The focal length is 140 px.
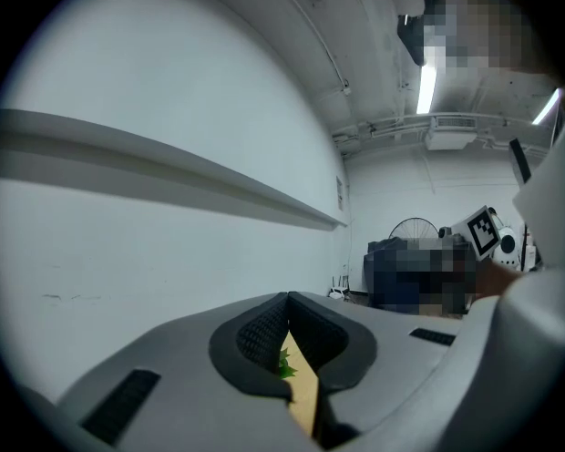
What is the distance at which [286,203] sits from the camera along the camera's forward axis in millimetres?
1063

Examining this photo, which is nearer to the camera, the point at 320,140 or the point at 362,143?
the point at 320,140

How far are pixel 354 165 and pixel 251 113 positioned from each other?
2.87 m

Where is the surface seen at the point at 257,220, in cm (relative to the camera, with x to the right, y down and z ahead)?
(-15.7, -3.7, 85.3)

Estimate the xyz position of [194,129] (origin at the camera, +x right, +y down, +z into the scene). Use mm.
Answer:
(-323, -350, 392)

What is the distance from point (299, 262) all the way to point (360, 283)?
80.19 inches

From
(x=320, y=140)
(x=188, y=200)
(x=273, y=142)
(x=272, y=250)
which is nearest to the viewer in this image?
(x=188, y=200)

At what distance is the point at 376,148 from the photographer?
241.7 cm

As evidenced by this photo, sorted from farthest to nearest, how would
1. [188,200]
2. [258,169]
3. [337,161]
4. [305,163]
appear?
1. [337,161]
2. [305,163]
3. [258,169]
4. [188,200]

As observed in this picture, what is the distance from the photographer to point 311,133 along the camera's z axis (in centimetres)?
130.6

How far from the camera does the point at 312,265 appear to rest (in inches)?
58.52

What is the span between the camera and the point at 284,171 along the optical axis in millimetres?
852

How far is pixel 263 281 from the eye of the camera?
869 mm

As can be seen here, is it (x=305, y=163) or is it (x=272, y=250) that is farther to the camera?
(x=305, y=163)

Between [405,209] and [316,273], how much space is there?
2185 millimetres

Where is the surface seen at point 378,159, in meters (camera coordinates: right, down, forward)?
(2.060, -1.450, 2.406)

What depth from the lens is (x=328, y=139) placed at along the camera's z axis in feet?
6.25

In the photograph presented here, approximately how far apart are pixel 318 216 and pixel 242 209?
108.6cm

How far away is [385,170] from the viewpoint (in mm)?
2328

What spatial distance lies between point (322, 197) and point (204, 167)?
1165mm

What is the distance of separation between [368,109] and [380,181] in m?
1.41

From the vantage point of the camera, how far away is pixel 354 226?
265.1 cm
